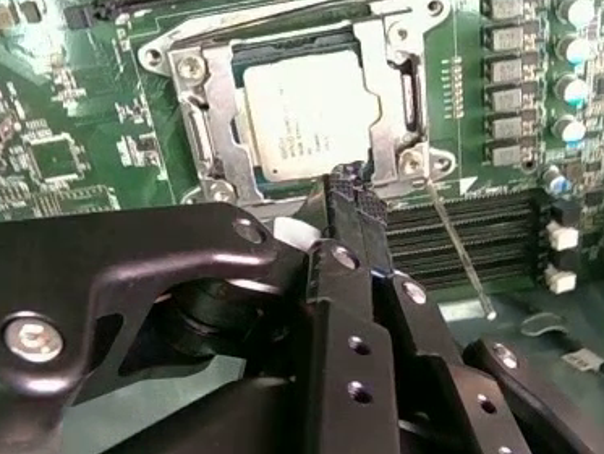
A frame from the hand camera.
Question: Not the pixel distance, the real one: how far is the cpu cover seen at (x=204, y=128) from pixel (x=272, y=78)? [cm] Answer in JSON.
Answer: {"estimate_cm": 3.0}

Question: Not the pixel distance, the real one: how far is pixel (x=221, y=31) from pixel (x=212, y=245)? [cm] Answer in JSON.
Answer: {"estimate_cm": 12.3}

Question: Not the pixel distance, the real one: how far is pixel (x=0, y=39) from pixel (x=29, y=321)? [cm] Answer in JSON.
Answer: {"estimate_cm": 17.1}

Question: Not the pixel distance, the real one: how far is pixel (x=157, y=114) from pixel (x=570, y=260)? [cm] Answer in JSON.
Answer: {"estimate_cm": 16.0}

